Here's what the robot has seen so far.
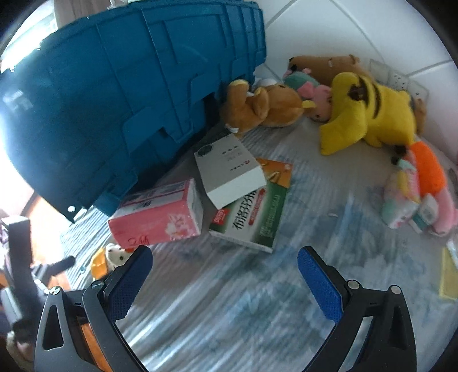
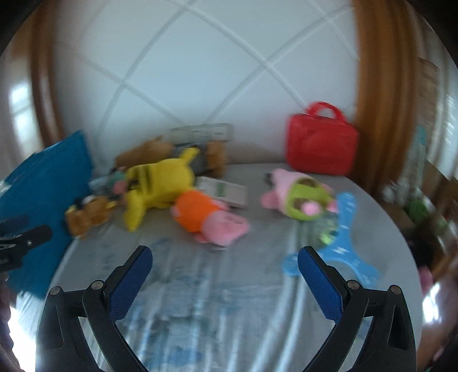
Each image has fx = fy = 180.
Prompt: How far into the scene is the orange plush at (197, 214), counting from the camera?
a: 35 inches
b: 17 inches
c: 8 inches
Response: b

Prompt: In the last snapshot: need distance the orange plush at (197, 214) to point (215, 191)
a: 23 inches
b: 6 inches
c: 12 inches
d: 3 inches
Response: b

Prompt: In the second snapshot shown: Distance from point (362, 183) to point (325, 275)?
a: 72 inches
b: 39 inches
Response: b

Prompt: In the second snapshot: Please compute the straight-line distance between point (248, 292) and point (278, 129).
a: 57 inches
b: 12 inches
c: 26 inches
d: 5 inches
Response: c

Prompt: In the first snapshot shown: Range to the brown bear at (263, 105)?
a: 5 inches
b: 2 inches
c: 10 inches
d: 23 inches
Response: c

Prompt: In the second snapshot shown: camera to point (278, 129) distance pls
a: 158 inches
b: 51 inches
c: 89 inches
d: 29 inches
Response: d

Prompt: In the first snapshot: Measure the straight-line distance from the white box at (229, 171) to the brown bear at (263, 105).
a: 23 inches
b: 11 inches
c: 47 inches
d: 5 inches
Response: d

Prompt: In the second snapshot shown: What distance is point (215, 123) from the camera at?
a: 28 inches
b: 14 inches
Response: a

